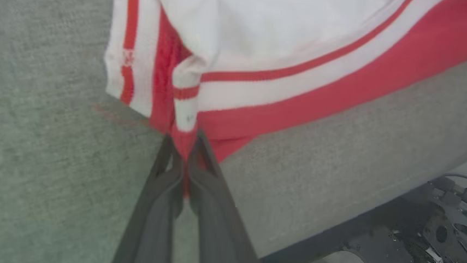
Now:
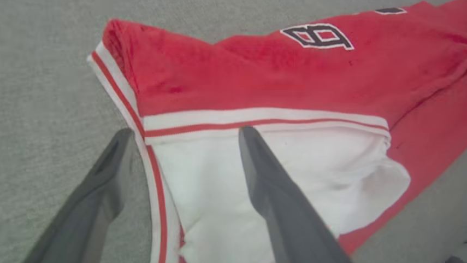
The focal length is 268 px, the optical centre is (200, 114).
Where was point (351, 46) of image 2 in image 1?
out of view
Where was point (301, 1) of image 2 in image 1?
out of view
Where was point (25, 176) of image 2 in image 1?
out of view
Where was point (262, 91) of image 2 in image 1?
out of view
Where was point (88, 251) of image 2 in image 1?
on the gripper
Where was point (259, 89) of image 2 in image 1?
out of view
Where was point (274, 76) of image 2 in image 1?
out of view
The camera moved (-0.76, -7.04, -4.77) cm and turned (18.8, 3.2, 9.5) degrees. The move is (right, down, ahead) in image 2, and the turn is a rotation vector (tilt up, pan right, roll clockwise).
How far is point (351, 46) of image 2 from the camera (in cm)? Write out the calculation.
In image 1: out of view, so can't triangulate
Depth by eye ~ 24.8 cm
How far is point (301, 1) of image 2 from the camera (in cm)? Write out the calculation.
In image 1: out of view, so can't triangulate
Depth by eye ~ 26.2 cm
